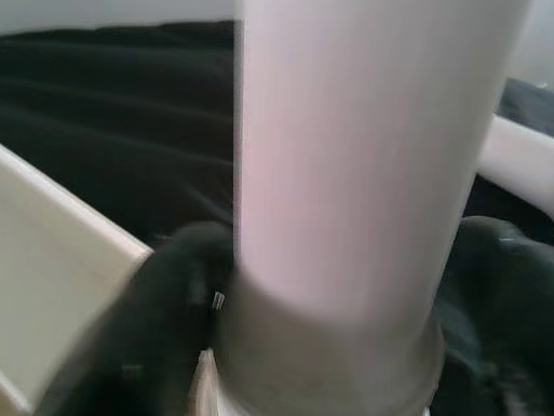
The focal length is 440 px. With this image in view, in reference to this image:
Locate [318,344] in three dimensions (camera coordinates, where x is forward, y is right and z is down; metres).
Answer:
(0.071, 0.007, 0.022)

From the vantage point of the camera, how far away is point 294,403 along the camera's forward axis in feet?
0.247

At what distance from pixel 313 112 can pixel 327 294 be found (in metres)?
0.028

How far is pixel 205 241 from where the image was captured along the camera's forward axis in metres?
0.078

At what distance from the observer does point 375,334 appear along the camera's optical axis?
7.0cm

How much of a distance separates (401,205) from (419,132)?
0.011 m

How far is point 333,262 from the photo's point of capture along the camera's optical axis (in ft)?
0.212

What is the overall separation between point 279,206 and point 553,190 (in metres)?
0.188

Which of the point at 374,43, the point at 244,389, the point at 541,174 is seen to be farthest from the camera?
the point at 541,174

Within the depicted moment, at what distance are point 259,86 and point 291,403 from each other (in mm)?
52

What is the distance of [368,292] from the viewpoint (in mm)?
67

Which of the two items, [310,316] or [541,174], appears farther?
[541,174]

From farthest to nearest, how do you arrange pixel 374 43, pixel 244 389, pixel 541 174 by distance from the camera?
1. pixel 541 174
2. pixel 244 389
3. pixel 374 43

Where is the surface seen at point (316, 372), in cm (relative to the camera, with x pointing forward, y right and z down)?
(7.3, 0.7, 2.7)

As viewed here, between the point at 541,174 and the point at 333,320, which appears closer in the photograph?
the point at 333,320

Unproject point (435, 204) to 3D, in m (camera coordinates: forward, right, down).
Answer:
(0.063, 0.023, 0.000)

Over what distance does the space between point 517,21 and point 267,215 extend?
0.045m

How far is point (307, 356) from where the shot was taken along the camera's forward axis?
0.237 ft

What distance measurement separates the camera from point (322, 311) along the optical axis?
0.068 metres

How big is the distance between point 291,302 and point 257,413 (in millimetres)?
24

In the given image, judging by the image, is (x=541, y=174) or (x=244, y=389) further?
(x=541, y=174)

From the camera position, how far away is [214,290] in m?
0.077

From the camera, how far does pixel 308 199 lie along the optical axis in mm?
62
